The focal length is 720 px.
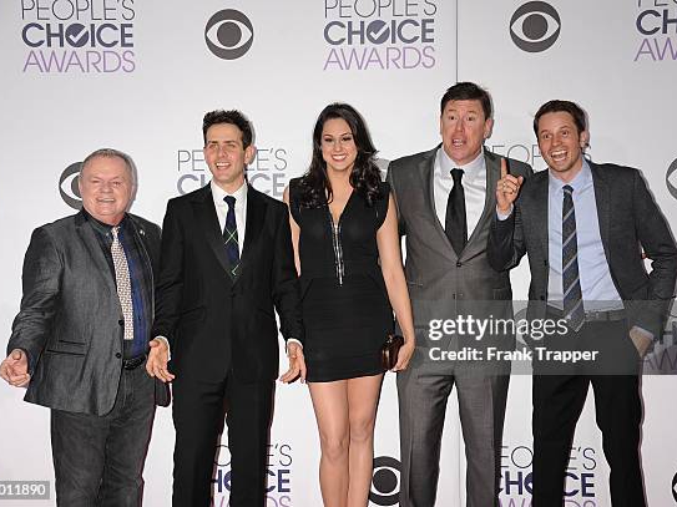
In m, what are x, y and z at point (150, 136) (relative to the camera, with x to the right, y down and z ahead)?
(-1.06, -0.66, 4.04)

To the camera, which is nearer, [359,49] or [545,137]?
[545,137]

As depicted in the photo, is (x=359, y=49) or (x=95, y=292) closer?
(x=95, y=292)

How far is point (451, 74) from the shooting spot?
3926 mm

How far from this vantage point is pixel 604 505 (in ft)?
12.9

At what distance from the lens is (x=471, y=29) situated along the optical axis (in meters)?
3.91

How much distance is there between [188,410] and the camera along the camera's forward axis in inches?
119

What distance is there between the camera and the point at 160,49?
402cm

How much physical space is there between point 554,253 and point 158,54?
7.86ft

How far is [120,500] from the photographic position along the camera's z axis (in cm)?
315

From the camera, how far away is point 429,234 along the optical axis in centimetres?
340

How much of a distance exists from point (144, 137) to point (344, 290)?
161 centimetres

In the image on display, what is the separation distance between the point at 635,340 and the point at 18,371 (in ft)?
8.75

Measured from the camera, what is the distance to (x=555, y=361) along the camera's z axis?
3330 millimetres

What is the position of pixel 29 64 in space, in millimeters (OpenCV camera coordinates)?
(-1736, -1064, 4048)

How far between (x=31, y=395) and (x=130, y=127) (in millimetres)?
1662

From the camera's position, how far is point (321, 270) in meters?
3.26

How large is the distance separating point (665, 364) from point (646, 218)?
107 centimetres

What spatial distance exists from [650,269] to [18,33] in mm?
3744

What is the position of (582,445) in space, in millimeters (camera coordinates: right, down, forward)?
(1349, 1060, 3950)

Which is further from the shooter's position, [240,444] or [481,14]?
[481,14]
